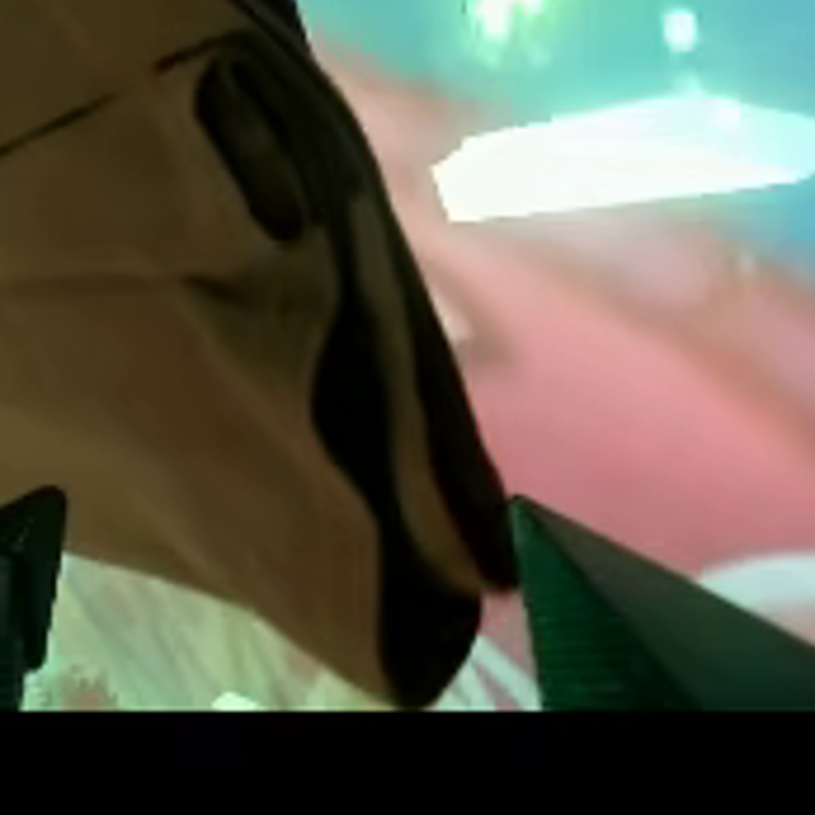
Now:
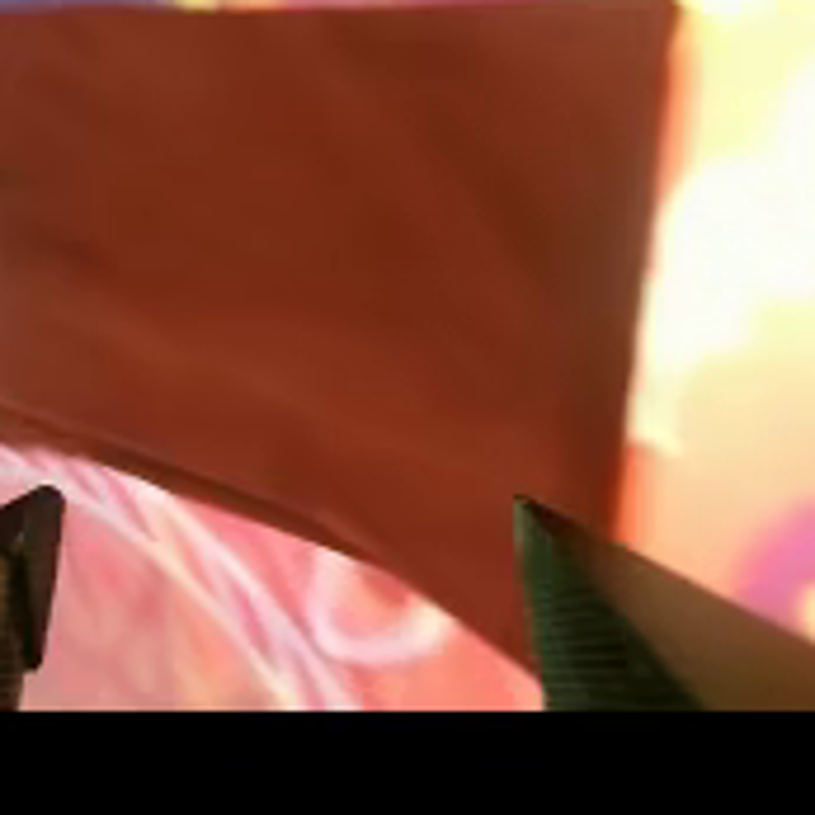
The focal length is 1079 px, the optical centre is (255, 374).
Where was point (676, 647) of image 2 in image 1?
on the gripper
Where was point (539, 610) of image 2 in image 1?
on the gripper
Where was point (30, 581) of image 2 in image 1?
on the gripper
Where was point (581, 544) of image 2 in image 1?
on the gripper
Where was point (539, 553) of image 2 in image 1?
on the gripper
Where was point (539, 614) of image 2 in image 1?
on the gripper
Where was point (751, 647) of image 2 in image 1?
on the gripper
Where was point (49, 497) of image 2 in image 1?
on the gripper
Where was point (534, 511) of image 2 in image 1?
on the gripper
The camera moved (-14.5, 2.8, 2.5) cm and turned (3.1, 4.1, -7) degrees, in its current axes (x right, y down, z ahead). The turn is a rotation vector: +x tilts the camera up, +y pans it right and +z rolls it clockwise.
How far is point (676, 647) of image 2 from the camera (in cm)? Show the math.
Match in image 1: it moves with the camera, so can't triangulate
Depth by eye ≈ 13.5 cm
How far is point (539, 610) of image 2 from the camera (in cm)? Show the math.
Match in image 1: it moves with the camera, so can't triangulate
Depth by eye ≈ 18.3 cm
